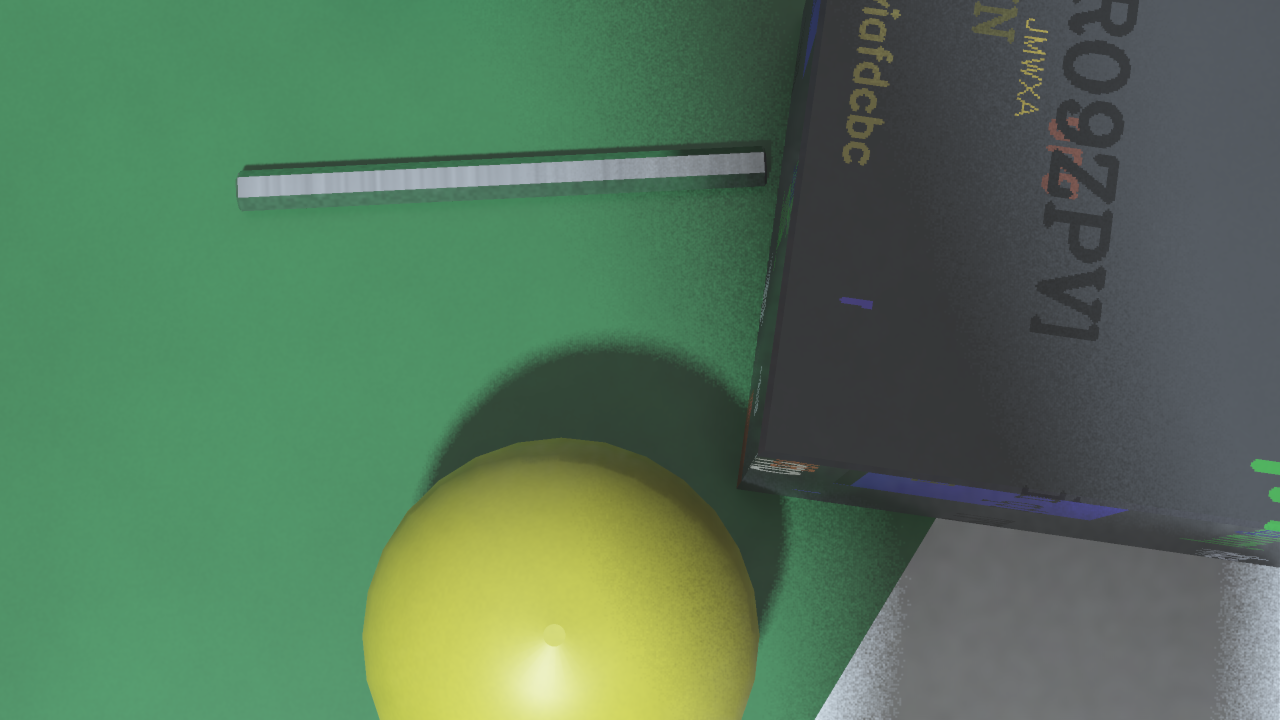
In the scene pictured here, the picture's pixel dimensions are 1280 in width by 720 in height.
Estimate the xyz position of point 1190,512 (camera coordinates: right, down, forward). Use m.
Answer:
(0.071, 0.020, 0.291)

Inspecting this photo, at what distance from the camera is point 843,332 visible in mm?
294

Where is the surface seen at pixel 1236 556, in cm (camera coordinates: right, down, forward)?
(9.1, 3.0, 34.5)

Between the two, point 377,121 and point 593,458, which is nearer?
point 593,458

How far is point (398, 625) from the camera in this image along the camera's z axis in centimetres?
30.9

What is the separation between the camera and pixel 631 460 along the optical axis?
32.0 centimetres

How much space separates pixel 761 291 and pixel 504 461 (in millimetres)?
64

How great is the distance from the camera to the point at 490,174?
358 millimetres

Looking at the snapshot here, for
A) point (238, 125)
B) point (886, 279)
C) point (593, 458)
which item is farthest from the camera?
point (238, 125)

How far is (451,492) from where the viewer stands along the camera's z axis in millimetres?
316

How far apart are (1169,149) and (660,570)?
8.7 centimetres

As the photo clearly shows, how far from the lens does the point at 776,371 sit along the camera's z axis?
0.963 feet

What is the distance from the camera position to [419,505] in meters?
0.321

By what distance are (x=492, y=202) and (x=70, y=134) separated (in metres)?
0.069

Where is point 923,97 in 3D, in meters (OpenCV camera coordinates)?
(0.037, -0.034, 0.298)

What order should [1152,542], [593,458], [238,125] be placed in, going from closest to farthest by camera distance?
1. [593,458]
2. [1152,542]
3. [238,125]

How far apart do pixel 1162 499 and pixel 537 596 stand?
8.2cm

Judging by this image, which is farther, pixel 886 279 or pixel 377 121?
pixel 377 121

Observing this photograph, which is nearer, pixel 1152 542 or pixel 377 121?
pixel 1152 542

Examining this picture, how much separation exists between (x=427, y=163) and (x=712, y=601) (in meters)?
0.093

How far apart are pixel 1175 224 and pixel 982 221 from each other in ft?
0.083

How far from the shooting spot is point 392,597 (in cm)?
31.1

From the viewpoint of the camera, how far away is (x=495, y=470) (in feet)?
1.035
